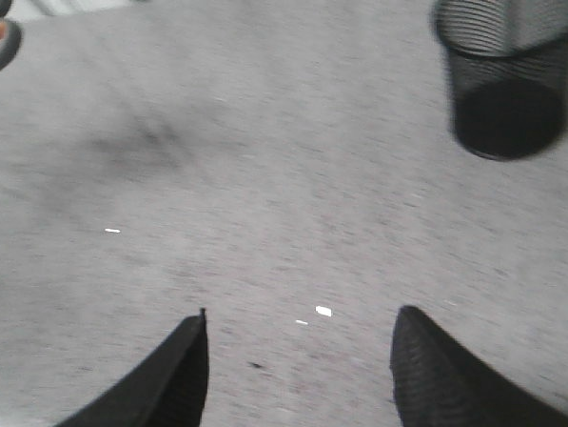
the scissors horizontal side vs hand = left
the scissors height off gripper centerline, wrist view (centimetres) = 7.8 up
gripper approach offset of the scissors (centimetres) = 24.0
